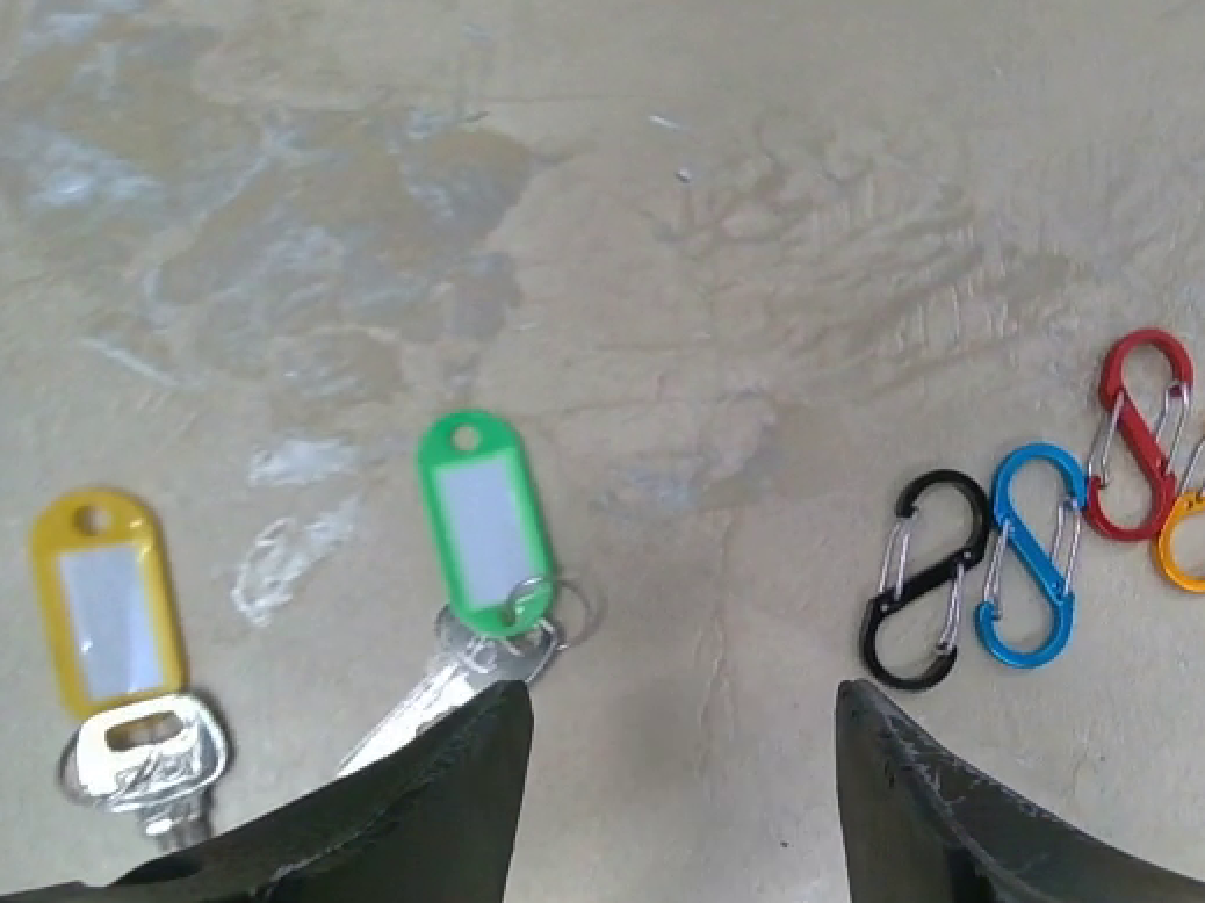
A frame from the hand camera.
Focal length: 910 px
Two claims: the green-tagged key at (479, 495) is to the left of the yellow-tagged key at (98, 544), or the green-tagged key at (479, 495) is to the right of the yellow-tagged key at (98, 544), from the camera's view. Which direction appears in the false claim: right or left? left
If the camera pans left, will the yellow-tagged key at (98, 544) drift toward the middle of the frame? yes
